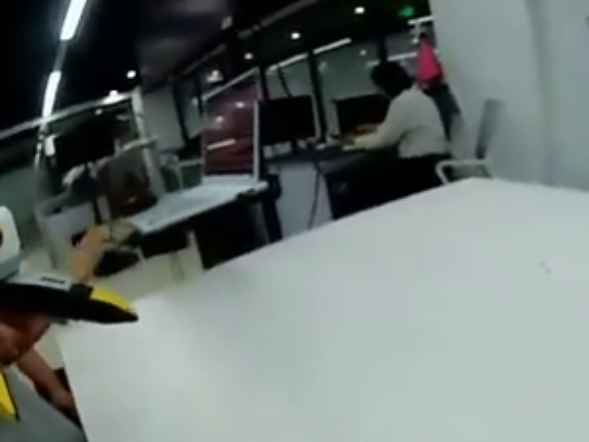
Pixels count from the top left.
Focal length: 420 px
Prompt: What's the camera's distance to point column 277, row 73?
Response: 4.76m

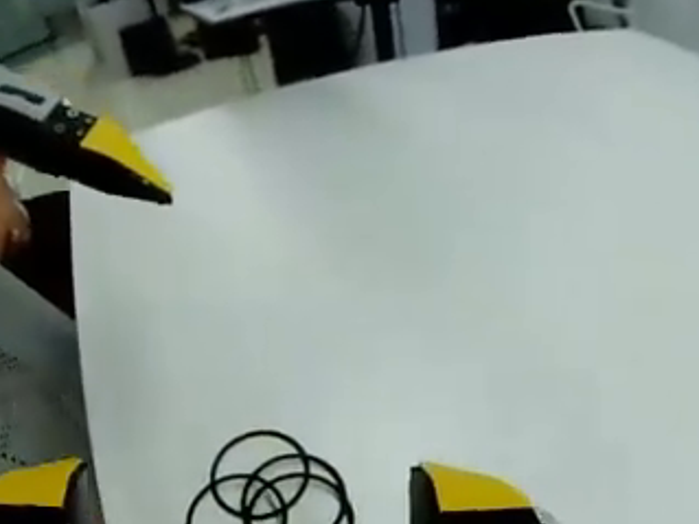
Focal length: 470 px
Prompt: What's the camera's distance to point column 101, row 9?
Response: 2.92m

